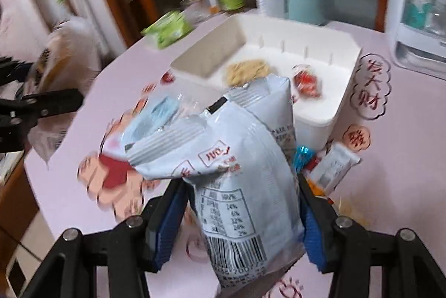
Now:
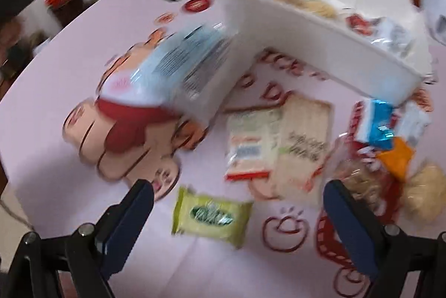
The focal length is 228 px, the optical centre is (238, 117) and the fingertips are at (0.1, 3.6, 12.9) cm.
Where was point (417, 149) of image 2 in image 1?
[338, 187]
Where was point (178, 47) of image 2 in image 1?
[147, 117]
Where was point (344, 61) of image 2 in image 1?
[268, 119]
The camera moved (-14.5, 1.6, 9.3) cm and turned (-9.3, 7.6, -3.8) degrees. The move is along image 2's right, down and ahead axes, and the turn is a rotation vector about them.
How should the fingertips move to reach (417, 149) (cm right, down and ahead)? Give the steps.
Match in image 1: (338, 187)
Lens distortion: too large to triangulate
Estimated depth: about 23.6 cm
Right of the camera: about 24.2 cm
Down from the camera: about 4.3 cm
Offset = (right, down, depth) - fingertips = (24.2, 4.3, 23.6) - (0.1, 3.6, 12.9) = (24.1, 0.7, 10.7) cm
Between the fingers? no
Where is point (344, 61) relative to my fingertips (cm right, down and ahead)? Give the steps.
Match in image 1: (268, 119)
Lens distortion: too large to triangulate
Estimated depth: about 26.0 cm
Right of the camera: about 13.4 cm
Down from the camera: about -7.1 cm
Offset = (right, down, depth) - fingertips = (13.4, -7.1, 26.0) - (0.1, 3.6, 12.9) = (13.3, -10.7, 13.1) cm
Between the fingers? no
